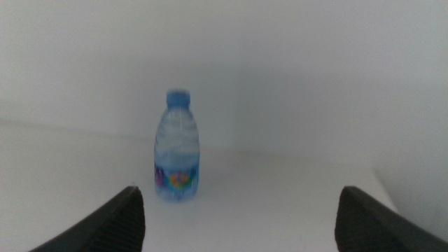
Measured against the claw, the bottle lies left.
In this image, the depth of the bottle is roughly 0.439 m.
